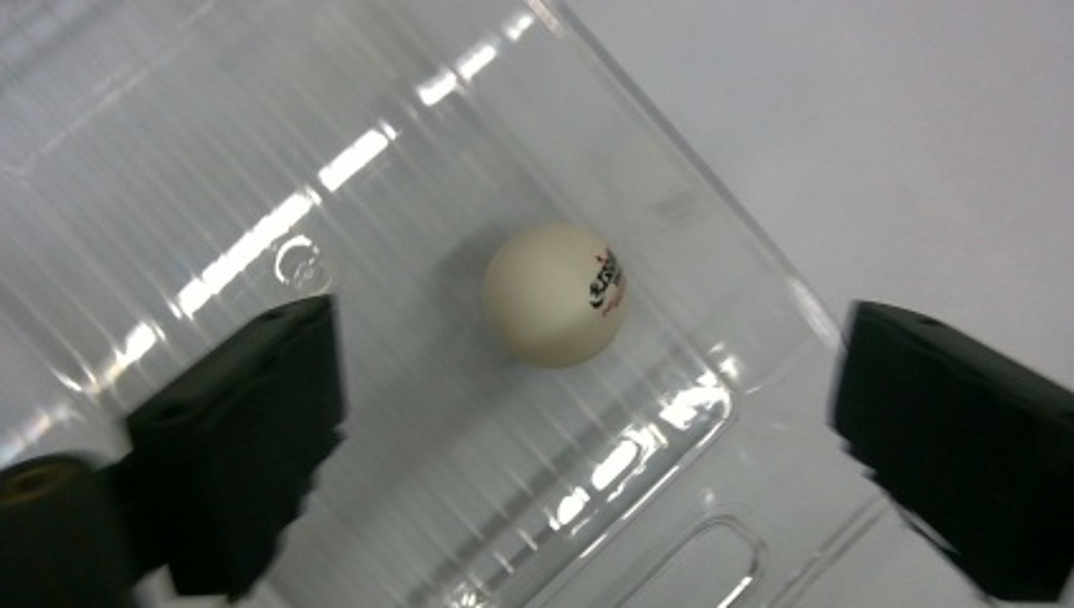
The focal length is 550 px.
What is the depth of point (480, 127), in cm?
17.9
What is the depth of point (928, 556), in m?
0.19
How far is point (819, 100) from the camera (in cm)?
19.1
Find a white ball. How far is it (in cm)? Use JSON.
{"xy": [553, 277], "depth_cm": 14.9}
